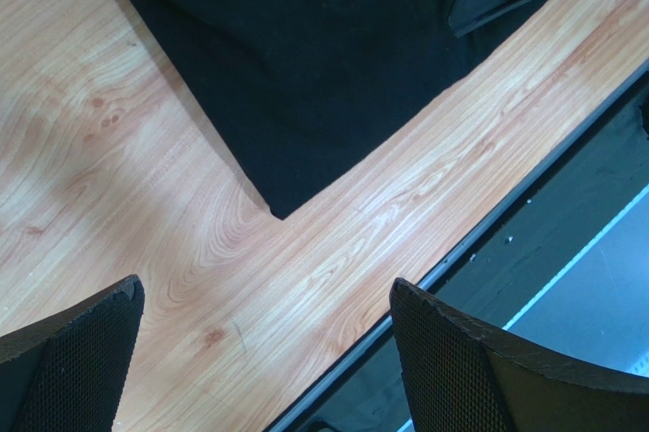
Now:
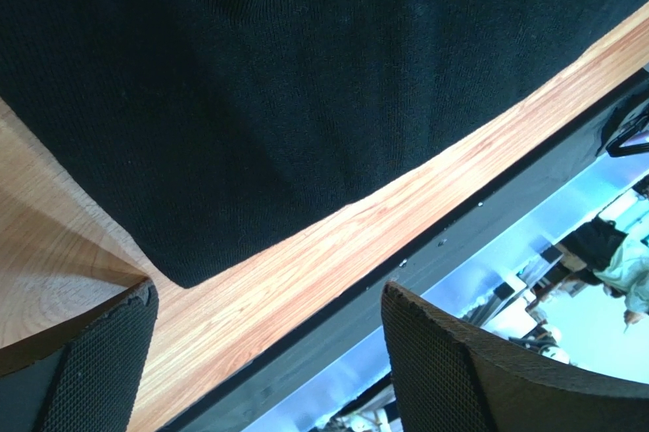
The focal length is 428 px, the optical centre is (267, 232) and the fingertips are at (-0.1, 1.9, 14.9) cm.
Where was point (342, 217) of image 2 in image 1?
[382, 198]
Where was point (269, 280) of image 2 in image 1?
[344, 247]
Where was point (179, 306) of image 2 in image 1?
[286, 254]
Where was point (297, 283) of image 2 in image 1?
[370, 256]
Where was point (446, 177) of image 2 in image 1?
[464, 172]
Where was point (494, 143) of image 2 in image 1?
[496, 143]
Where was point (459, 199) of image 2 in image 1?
[496, 196]
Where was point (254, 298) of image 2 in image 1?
[339, 262]
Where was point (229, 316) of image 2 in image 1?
[324, 275]
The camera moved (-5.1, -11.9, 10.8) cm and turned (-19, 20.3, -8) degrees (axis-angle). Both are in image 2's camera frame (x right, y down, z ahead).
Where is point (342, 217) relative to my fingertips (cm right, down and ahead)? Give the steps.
In image 1: (382, 198)
Lens distortion: small
With the camera's turn undone = (382, 198) rotated by (19, -20.3, 8) degrees = (244, 55)
Parallax in y = 55 - 217 = -162 px
Pixels from centre = 55 - 232 = -177 px
Depth = (focal length * move down - pixels from centre * move ahead) / parallax = (428 * (-11.9) - (-177) * 10.8) / (-162) = (-5093.2 - (-1911.6)) / (-162) = -3181.6 / (-162) = 19.6 cm
Right of the camera = (x - centre x) * depth / focal length = (342 - 267) * 19.6 / 428 = 3.4 cm
Down from the camera = (y - centre y) * depth / focal length = (217 - 232) * 19.6 / 428 = -0.7 cm
From the fingertips = (right, down, depth) - fingertips = (3.4, -0.7, 19.6) - (-0.1, 1.9, 14.9) = (3.5, -2.6, 4.7) cm
Would closing now pinch that exact spot? no
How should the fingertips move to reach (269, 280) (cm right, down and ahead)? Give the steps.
In image 1: (344, 247)
Lens distortion: small
With the camera's turn undone = (344, 247) rotated by (19, -20.3, 8) degrees = (197, 100)
Parallax in y = 100 - 280 = -180 px
Pixels from centre = 100 - 232 = -132 px
Depth = (focal length * move down - pixels from centre * move ahead) / parallax = (428 * (-11.9) - (-132) * 10.8) / (-180) = (-5093.2 - (-1425.6)) / (-180) = -3667.6 / (-180) = 20.4 cm
Right of the camera = (x - centre x) * depth / focal length = (269 - 267) * 20.4 / 428 = 0.1 cm
Down from the camera = (y - centre y) * depth / focal length = (280 - 232) * 20.4 / 428 = 2.3 cm
From the fingertips = (right, down, depth) - fingertips = (0.1, 2.3, 20.4) - (-0.1, 1.9, 14.9) = (0.2, 0.4, 5.5) cm
Would closing now pinch that exact spot? no
